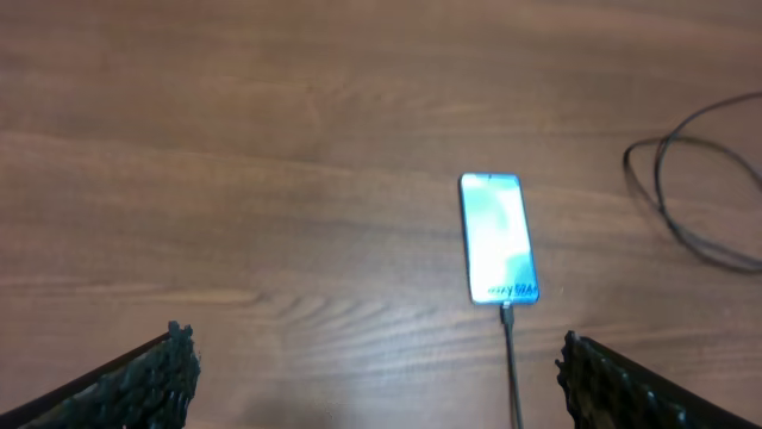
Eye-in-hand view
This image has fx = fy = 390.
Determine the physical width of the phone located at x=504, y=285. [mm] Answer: 76 mm
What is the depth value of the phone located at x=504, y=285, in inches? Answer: 17 in
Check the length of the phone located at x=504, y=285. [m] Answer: 0.16 m
